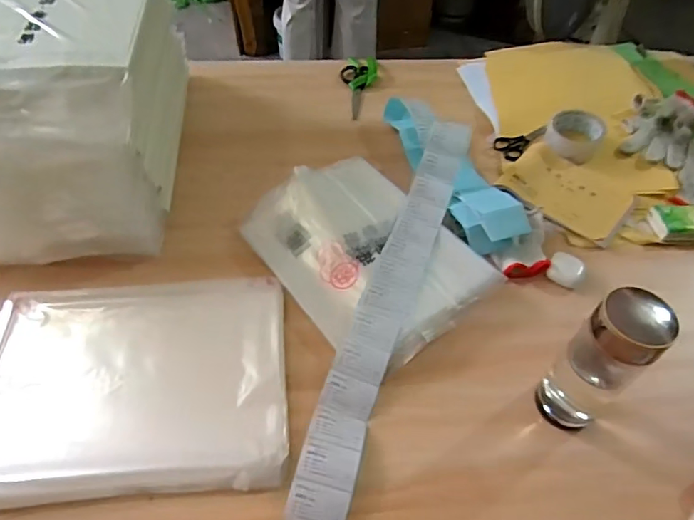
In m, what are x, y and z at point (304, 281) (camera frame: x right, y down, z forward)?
(-0.056, 0.029, 0.653)

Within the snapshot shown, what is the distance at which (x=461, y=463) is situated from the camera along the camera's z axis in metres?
0.538

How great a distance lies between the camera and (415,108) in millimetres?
846

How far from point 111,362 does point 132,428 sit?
0.298 feet

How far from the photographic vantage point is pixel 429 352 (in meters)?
0.598

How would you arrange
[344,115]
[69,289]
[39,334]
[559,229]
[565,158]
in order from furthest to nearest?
[344,115], [565,158], [559,229], [69,289], [39,334]

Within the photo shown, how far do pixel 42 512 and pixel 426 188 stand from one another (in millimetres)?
597

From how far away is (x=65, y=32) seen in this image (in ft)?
1.953

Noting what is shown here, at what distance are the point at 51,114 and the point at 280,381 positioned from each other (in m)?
0.388

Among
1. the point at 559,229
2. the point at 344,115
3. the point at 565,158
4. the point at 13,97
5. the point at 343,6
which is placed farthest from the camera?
the point at 343,6

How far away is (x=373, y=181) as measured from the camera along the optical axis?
737mm

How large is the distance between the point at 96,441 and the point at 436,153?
57.3 centimetres

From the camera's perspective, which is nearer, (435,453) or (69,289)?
(435,453)

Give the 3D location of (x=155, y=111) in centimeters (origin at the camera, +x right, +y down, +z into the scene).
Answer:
(-28.4, -22.1, 73.7)

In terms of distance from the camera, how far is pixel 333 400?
554 millimetres

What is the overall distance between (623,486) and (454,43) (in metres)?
2.264

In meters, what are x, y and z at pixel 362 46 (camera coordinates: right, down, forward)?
(0.065, -0.902, 2.095)

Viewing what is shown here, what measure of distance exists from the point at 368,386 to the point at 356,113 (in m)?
0.538

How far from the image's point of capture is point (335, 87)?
95.4cm

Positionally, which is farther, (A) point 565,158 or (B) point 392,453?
(A) point 565,158

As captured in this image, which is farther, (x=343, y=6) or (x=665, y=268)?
(x=343, y=6)

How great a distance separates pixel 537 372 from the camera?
1.951 feet

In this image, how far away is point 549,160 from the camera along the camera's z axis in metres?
0.808
